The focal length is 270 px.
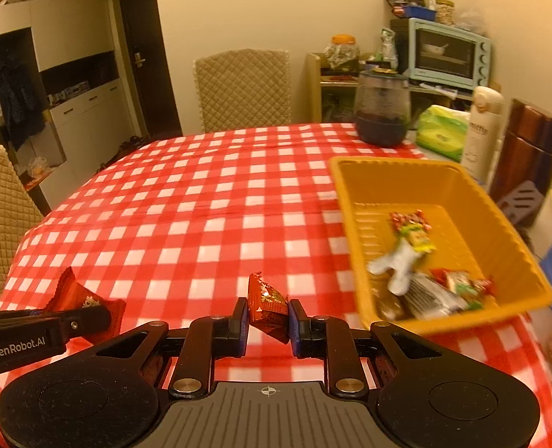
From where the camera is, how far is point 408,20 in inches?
32.90

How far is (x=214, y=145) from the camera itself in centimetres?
63.1

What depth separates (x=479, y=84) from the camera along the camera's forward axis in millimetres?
926

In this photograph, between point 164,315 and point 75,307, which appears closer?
point 75,307

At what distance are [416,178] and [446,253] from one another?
12.4 centimetres

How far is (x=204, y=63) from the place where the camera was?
3.478 feet

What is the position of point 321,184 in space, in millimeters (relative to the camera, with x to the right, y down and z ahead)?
(75, -65, 448)

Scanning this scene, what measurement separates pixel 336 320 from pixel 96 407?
7.9cm

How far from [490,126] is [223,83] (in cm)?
107.3

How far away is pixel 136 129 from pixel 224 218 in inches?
125.10

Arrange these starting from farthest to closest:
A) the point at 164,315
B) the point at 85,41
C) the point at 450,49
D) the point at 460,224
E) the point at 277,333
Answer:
the point at 85,41 > the point at 450,49 > the point at 460,224 > the point at 164,315 > the point at 277,333

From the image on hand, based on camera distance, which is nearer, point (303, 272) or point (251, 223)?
point (303, 272)

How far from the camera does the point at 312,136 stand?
623 mm

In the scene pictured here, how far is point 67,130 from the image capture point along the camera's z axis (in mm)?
1778

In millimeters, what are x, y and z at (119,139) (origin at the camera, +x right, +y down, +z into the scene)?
(-1711, -957, 2620)

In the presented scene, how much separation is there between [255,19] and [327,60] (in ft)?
1.431

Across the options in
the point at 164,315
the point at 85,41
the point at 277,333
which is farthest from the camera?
the point at 85,41

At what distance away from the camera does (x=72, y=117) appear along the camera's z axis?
1.824 m

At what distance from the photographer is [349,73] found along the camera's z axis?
1086 millimetres

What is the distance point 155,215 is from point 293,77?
3.858ft

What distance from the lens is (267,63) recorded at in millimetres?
1079

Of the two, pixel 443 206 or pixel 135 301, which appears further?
pixel 443 206

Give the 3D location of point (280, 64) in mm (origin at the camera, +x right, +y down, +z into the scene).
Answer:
(26, -706, 1081)
